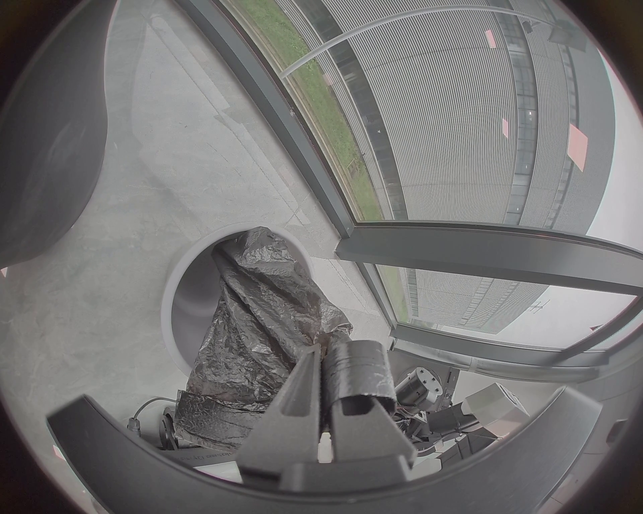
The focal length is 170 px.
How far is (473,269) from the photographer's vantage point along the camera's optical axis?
1.429 ft

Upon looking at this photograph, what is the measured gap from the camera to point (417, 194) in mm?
521

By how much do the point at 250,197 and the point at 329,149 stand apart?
0.311m

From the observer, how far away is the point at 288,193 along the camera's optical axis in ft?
1.702

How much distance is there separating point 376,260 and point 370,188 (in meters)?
0.268

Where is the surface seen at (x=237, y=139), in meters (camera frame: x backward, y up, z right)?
(-0.365, 0.304, -0.217)

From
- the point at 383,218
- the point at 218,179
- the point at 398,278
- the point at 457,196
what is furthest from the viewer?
the point at 398,278

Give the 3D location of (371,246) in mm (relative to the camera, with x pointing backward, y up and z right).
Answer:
(-659, 43, 193)

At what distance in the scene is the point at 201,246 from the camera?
0.148 m

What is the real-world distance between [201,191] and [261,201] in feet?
0.537

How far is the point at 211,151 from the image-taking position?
0.323 meters

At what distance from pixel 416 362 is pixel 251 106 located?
229.3 centimetres

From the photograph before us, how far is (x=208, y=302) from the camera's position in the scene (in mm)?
355

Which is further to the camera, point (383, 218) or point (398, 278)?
point (398, 278)

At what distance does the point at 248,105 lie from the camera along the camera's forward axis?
0.361 metres

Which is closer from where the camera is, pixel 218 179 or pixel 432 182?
pixel 218 179

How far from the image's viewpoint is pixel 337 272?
2.550 feet

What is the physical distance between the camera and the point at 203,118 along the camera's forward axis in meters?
0.287

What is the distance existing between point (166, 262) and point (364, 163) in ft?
1.990

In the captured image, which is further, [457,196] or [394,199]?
[394,199]

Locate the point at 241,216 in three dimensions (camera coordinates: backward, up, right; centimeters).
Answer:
(-41.3, 10.6, -20.5)

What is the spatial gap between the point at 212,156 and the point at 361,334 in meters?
1.192

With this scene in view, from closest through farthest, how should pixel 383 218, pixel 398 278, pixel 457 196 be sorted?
pixel 457 196 → pixel 383 218 → pixel 398 278
